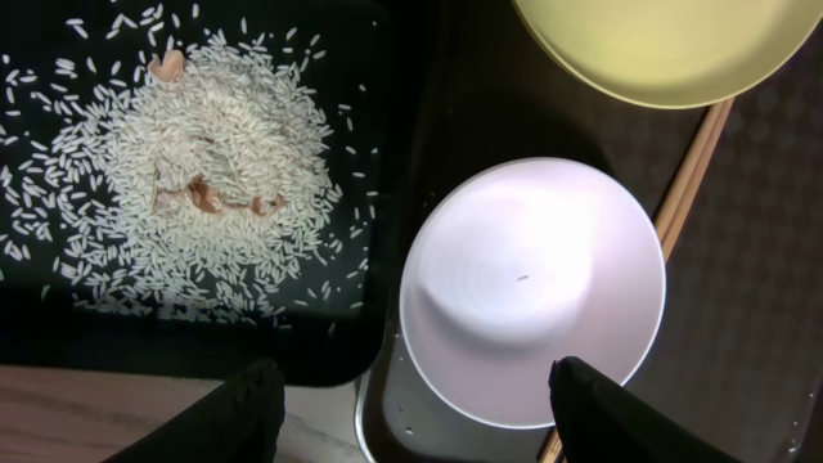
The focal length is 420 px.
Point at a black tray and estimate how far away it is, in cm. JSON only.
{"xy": [55, 335], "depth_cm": 18.5}
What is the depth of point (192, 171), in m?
0.193
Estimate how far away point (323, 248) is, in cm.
21.1
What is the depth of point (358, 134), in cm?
20.6
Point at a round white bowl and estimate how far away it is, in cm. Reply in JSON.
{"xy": [533, 284], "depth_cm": 22.5}
